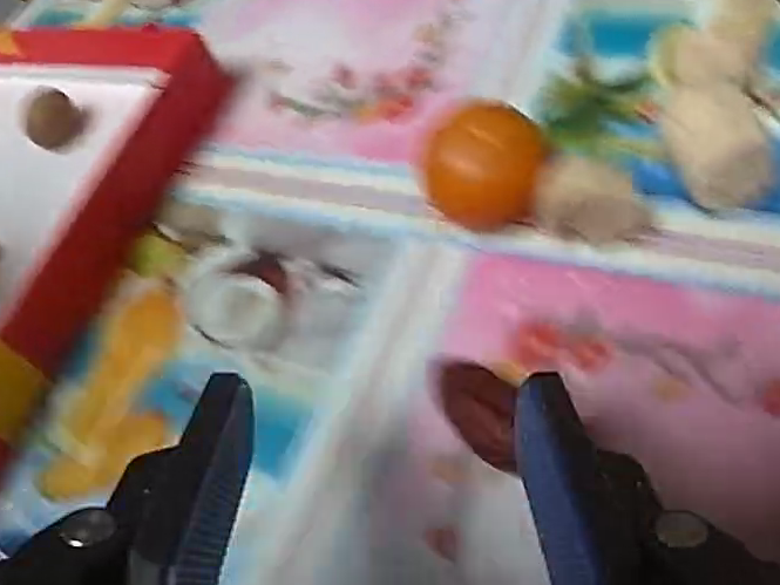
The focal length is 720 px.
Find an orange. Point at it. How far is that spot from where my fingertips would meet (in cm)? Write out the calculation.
Where the fingertips would meet: at (386, 412), depth: about 12.9 cm
Orange: at (482, 163), depth: about 16.7 cm
Forward = object depth - fingertip depth = 16.7 - 12.9 = 3.8 cm
Right of the fingertips: about 2.3 cm
Down from the fingertips: about -4.8 cm
Distance = sqrt(forward^2 + right^2 + down^2) = sqrt(3.8^2 + 2.3^2 + (-4.8)^2) = 6.5 cm
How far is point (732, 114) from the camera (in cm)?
14.9
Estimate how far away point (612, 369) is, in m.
0.15
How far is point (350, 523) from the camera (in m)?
0.15
